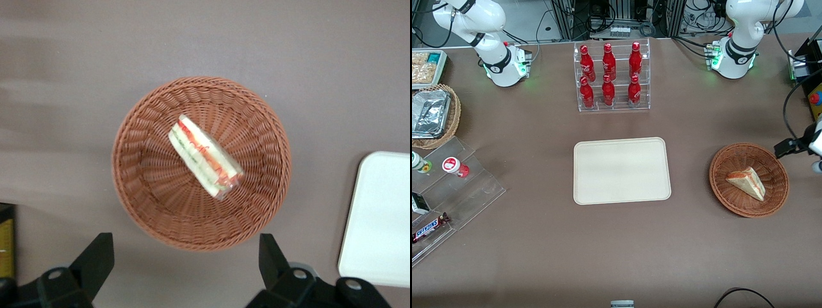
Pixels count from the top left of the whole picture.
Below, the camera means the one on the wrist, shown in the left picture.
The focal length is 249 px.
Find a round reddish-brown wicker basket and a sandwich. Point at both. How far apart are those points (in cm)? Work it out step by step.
Round reddish-brown wicker basket: pixel (147, 212), depth ~ 44.4 cm
Sandwich: pixel (204, 161), depth ~ 35.0 cm
Offset in the image plane ~ 13.7 cm
Depth offset = 44.4 - 35.0 = 9.4 cm
Total distance = sqrt(offset in the image plane**2 + depth offset**2) = sqrt(13.7**2 + 9.4**2) = 16.6 cm
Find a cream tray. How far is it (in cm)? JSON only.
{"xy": [381, 219], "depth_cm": 47.8}
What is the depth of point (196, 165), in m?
0.36
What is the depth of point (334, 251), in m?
0.49
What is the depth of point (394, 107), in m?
0.44
